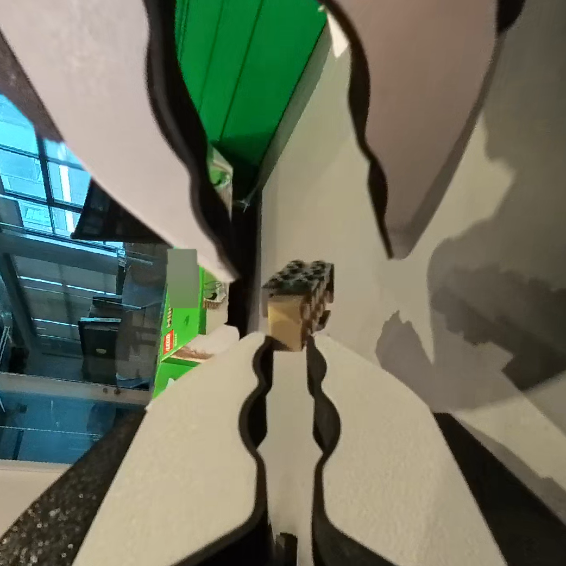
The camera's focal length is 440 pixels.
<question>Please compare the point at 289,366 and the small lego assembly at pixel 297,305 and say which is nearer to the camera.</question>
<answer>small lego assembly at pixel 297,305</answer>
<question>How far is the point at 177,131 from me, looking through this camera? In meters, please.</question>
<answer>0.097</answer>
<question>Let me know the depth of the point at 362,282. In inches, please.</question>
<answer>8.8</answer>
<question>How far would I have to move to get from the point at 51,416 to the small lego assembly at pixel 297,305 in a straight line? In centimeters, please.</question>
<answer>418.9</answer>
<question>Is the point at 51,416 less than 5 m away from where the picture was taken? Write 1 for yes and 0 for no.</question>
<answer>1</answer>
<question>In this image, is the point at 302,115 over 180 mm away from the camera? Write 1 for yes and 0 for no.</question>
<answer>1</answer>
